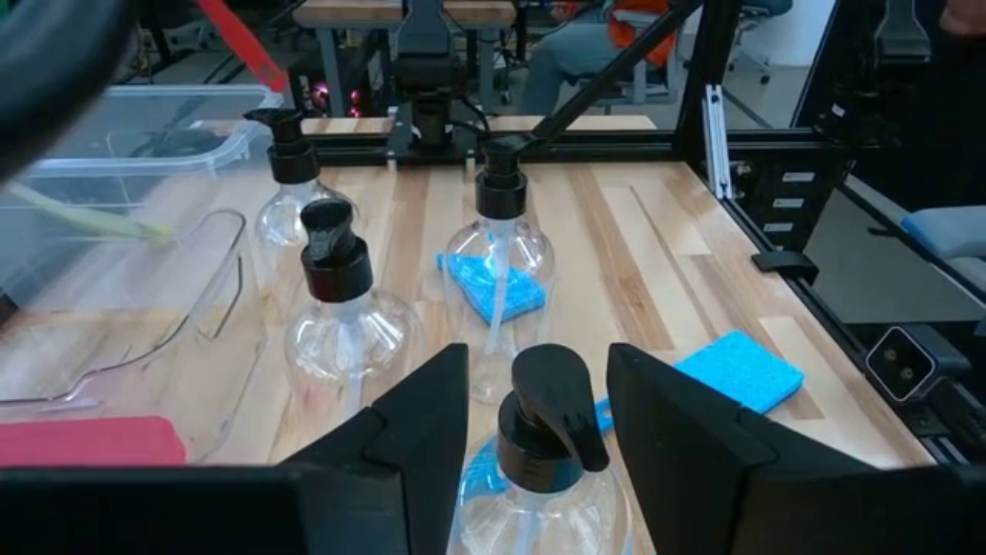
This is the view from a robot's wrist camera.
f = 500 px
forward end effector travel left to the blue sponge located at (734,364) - 239 mm
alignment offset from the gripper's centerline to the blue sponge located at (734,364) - right 170 mm; down 133 mm
